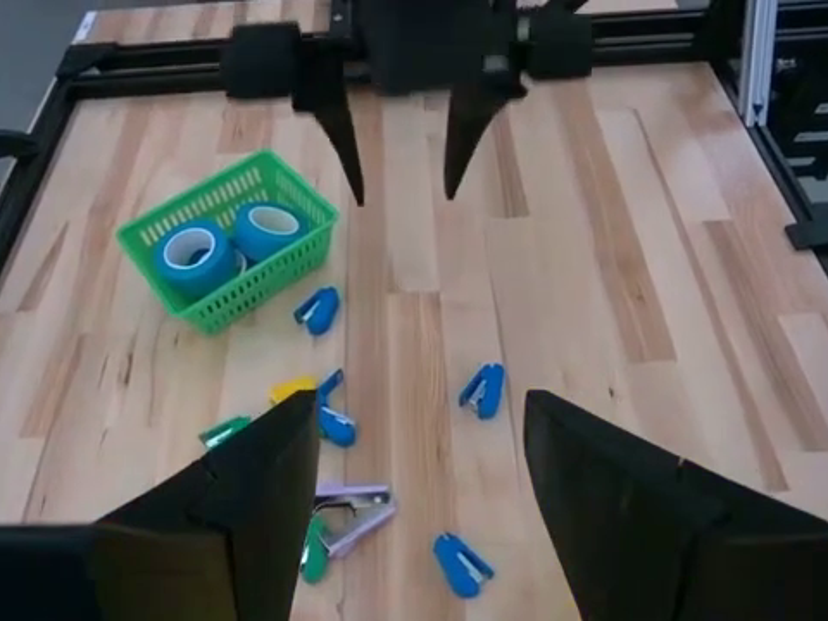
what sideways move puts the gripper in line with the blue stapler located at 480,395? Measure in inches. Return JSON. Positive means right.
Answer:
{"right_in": 2.6}
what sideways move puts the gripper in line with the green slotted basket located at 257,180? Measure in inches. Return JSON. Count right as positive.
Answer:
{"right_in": -4.6}
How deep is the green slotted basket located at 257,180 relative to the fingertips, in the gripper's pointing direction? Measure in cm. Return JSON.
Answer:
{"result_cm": 42.1}
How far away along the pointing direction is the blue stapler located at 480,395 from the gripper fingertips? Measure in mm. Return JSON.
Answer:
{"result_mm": 266}
